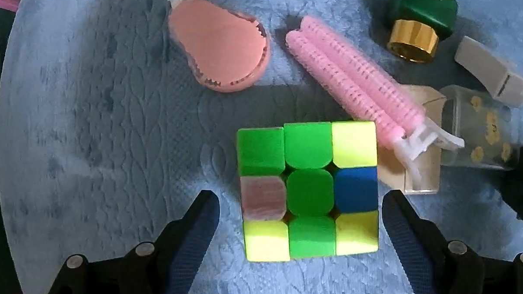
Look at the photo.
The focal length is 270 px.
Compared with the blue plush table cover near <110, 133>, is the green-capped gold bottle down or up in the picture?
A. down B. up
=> B. up
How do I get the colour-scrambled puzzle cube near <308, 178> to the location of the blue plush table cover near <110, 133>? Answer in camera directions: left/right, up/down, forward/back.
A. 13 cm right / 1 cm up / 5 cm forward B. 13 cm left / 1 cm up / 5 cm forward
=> B. 13 cm left / 1 cm up / 5 cm forward
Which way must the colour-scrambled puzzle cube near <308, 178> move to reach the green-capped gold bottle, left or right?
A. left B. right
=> B. right
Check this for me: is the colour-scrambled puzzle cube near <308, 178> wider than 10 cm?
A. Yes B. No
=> B. No
